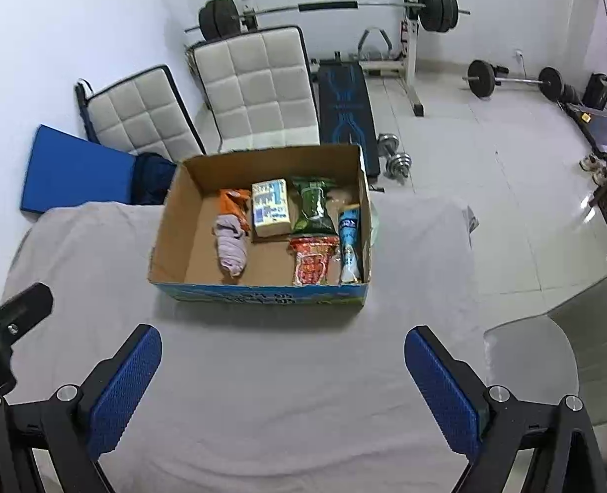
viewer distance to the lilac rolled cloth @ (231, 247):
576mm
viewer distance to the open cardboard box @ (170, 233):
558mm
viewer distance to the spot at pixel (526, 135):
1825mm
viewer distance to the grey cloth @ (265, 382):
483mm
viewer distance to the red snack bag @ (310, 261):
566mm
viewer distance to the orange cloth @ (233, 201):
633mm
